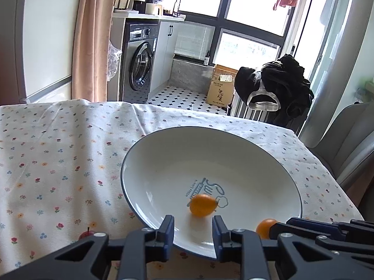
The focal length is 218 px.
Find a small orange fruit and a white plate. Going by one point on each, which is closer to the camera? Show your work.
Small orange fruit: pixel (202, 205), depth ≈ 21.8 cm
White plate: pixel (255, 161), depth ≈ 29.5 cm
Comparison: 21.8 < 29.5
Answer: small orange fruit
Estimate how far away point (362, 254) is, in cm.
9.6
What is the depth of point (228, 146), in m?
0.306
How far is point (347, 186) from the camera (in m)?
0.763
